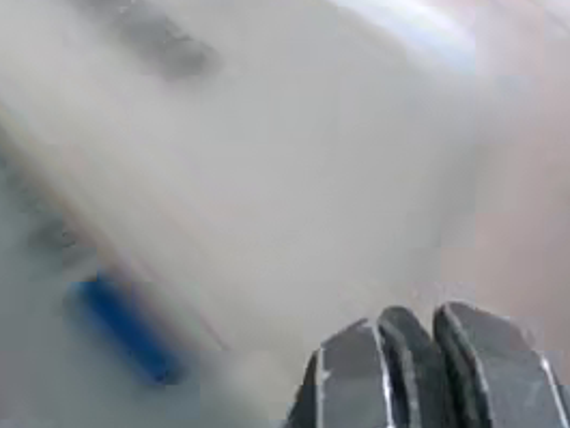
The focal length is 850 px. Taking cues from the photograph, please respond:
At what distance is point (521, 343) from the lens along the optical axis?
0.08 metres

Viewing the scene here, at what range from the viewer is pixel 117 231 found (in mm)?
216

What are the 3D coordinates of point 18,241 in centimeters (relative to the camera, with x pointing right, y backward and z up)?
(-7.0, -22.6, -0.8)

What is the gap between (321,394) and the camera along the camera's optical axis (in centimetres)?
7.3

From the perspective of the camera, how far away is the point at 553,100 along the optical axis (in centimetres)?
20.7

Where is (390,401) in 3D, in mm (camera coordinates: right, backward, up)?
(9, -73, -16)

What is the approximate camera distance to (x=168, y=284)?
0.20 meters

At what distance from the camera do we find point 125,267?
8.33 inches

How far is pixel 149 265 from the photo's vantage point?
0.686 ft

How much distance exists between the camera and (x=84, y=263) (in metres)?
0.22

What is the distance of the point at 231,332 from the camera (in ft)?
0.64

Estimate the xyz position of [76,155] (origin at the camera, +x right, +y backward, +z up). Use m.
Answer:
(-0.055, -0.228, 0.015)
